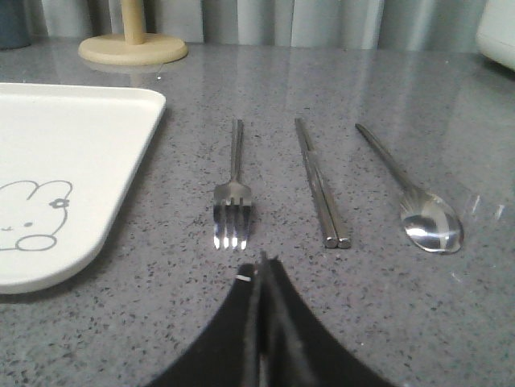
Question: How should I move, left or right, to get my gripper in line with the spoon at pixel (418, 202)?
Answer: Looks like right.

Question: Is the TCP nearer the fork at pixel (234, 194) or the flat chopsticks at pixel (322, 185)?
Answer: That would be the fork.

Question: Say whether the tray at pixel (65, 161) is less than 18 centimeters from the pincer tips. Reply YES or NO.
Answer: NO

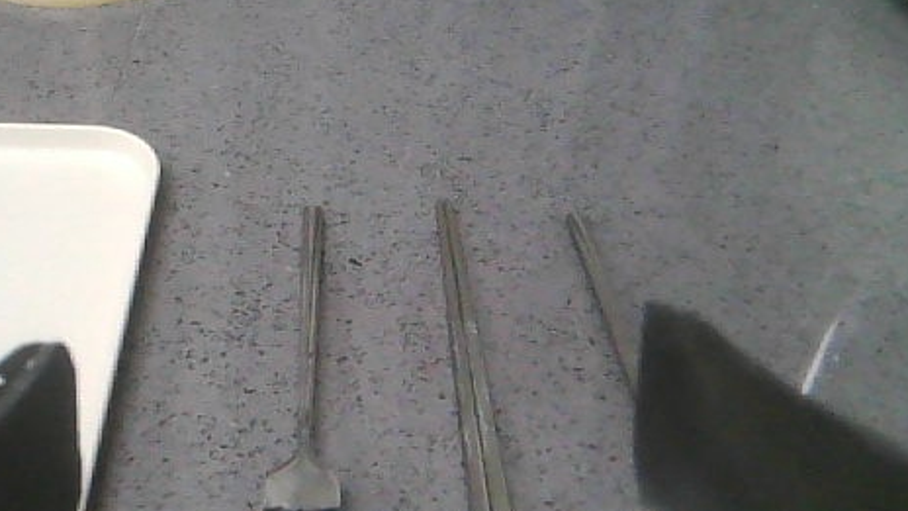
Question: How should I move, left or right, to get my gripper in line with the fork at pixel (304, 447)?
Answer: Looks like left.

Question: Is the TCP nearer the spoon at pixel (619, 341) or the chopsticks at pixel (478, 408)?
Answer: That would be the chopsticks.

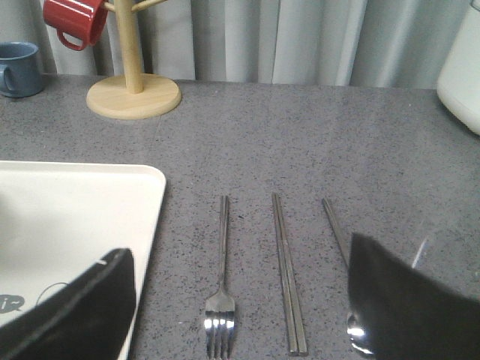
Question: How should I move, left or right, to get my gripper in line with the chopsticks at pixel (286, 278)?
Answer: Looks like right.

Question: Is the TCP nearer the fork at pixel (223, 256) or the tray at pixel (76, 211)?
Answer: That would be the fork.

